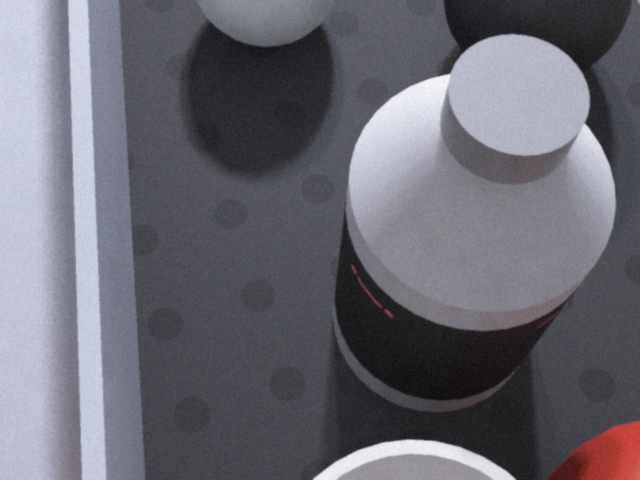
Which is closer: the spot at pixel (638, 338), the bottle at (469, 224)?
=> bottle at (469, 224)
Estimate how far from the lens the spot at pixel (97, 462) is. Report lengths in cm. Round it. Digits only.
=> 24
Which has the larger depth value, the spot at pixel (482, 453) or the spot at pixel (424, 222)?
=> spot at pixel (482, 453)
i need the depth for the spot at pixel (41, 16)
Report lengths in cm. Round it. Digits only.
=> 38
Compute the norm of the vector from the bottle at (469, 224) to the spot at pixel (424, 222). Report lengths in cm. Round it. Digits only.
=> 1
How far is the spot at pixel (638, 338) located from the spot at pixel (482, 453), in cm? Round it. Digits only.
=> 7
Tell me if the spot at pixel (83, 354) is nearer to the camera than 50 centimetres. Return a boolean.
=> True
